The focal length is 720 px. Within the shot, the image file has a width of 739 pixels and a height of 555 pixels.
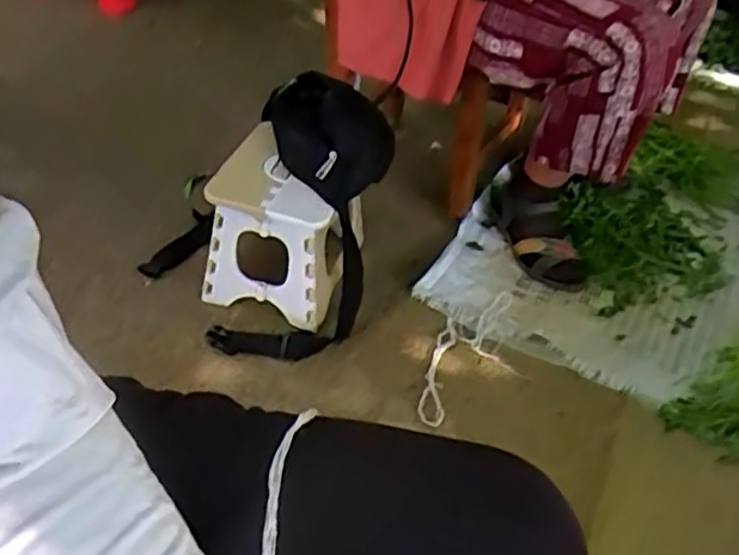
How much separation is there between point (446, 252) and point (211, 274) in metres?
0.398

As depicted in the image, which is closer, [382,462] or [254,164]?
[382,462]

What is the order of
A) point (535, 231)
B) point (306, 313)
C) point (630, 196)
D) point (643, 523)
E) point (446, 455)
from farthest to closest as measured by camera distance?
point (630, 196)
point (535, 231)
point (306, 313)
point (643, 523)
point (446, 455)

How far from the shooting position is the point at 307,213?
3.186 feet

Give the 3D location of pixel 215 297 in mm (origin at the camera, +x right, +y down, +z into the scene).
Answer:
(-228, 29, 1073)

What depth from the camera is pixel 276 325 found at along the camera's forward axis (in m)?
1.072

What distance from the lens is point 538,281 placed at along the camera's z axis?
1216mm

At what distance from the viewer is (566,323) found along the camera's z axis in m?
1.108

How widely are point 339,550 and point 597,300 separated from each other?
0.850 metres

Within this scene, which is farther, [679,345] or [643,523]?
[679,345]

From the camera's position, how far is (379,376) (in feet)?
3.383

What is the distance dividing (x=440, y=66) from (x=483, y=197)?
295mm

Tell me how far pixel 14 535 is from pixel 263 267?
0.731 meters

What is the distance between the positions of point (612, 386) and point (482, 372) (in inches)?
7.17

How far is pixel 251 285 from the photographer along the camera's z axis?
1.046m

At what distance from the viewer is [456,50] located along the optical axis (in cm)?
105.8

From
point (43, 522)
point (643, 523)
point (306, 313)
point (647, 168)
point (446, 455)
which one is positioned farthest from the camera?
point (647, 168)

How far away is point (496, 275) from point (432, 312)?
0.148 meters

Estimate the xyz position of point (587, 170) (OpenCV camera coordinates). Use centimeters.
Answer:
(32.9, -16.1, 109.1)

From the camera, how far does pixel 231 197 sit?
0.980 meters

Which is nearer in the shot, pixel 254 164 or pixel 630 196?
pixel 254 164

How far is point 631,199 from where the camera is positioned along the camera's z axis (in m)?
1.362

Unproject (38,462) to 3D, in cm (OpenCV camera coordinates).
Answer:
(-14.2, 7.9, 31.1)
